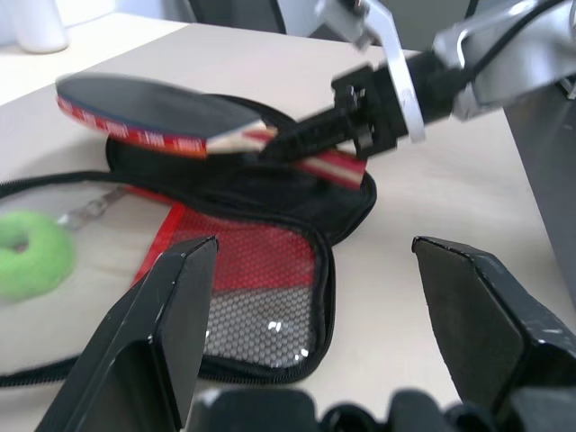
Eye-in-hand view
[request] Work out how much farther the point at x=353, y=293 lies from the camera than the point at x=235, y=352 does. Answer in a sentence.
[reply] Along the optical axis, the point at x=353, y=293 is offset behind the point at x=235, y=352 by 1.4 inches.
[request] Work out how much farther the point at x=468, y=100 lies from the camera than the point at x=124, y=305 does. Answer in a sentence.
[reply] Along the optical axis, the point at x=468, y=100 is offset behind the point at x=124, y=305 by 5.9 inches.
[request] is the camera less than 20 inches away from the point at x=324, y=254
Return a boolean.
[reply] true
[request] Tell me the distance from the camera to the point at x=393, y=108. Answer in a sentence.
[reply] The range from the camera to the point at x=393, y=108 is 8.7 inches.
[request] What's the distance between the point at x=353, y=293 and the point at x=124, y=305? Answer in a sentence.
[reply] The actual distance between the point at x=353, y=293 and the point at x=124, y=305 is close to 7.1 inches.
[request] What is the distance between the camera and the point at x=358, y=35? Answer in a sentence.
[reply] The point at x=358, y=35 sits 8.7 inches from the camera.
